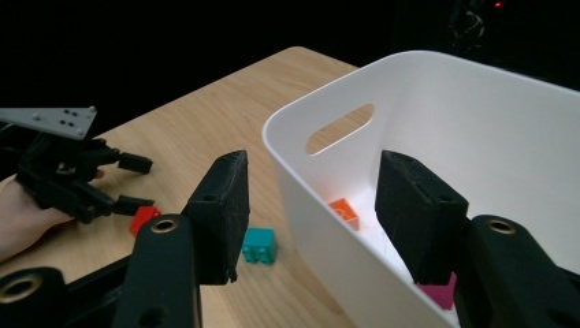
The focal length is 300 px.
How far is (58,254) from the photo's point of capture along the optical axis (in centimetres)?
33.7

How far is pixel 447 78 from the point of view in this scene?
0.838 feet

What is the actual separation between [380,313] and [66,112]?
1.124 ft

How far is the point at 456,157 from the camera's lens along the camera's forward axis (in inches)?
11.25

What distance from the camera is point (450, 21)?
4.627ft

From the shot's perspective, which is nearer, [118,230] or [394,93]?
[394,93]

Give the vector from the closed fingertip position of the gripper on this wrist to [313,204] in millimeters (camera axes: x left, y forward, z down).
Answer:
(-5, 53, 16)

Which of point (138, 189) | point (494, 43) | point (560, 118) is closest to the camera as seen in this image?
point (560, 118)

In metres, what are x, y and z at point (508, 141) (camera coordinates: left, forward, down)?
(-0.177, 0.239, -0.018)

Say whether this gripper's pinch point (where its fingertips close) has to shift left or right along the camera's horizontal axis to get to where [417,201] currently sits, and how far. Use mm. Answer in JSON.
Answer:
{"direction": "right", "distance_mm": 24}

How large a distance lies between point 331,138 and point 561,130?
0.252m

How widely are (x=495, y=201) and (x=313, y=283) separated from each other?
0.184 metres

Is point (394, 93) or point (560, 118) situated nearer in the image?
point (560, 118)

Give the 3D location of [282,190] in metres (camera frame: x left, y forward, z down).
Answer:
(0.005, 0.218, 0.020)

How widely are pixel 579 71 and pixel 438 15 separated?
62.3 centimetres

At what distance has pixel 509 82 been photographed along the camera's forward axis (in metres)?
0.219

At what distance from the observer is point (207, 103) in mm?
539

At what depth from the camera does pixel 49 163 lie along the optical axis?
30.3cm

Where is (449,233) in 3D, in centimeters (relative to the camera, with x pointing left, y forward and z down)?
(-3.9, 7.2, 1.7)

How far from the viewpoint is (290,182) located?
0.183 metres

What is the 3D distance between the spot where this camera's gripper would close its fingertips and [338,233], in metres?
0.054

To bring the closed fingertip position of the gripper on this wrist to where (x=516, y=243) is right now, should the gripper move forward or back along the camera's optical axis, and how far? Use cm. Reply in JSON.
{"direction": "back", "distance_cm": 5.1}

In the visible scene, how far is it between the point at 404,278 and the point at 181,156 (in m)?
0.383

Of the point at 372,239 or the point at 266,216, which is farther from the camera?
the point at 266,216

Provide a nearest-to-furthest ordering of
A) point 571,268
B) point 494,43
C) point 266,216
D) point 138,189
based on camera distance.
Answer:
1. point 571,268
2. point 266,216
3. point 138,189
4. point 494,43

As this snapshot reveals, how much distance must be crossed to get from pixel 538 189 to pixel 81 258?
449 millimetres

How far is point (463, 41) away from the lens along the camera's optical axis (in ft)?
4.902
